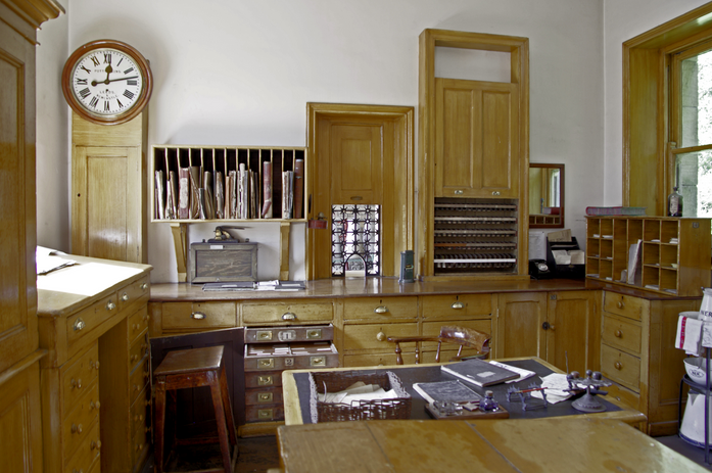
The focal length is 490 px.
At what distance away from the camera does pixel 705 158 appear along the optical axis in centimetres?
420

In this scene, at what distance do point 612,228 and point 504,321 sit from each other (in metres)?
1.28

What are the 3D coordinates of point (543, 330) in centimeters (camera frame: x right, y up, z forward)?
(158, -79, 409)

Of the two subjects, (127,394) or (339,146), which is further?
(339,146)

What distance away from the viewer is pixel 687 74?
4.37 meters

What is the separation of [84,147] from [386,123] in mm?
2609

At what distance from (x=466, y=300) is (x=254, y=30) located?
116 inches

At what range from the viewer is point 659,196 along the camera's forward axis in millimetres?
4605

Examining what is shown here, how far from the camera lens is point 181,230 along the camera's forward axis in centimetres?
409

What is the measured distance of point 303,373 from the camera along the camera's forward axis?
89.0 inches

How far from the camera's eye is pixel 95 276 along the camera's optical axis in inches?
114

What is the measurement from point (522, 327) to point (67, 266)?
3.42 m

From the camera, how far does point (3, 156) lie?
5.48 feet

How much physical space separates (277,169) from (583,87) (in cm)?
316

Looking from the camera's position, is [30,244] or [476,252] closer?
[30,244]

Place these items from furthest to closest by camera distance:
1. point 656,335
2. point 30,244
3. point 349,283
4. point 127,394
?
point 349,283
point 656,335
point 127,394
point 30,244

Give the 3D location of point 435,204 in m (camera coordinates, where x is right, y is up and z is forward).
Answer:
(0.74, 0.29, 4.52)

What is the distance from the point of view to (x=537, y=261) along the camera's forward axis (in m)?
4.72

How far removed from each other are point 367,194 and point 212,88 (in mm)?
1661

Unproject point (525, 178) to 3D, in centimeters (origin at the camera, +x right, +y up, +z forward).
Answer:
(161, 55, 462)

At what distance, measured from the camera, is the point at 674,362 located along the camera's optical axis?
3670 mm

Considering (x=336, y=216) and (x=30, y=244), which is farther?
(x=336, y=216)

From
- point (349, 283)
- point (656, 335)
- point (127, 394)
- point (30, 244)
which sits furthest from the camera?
point (349, 283)
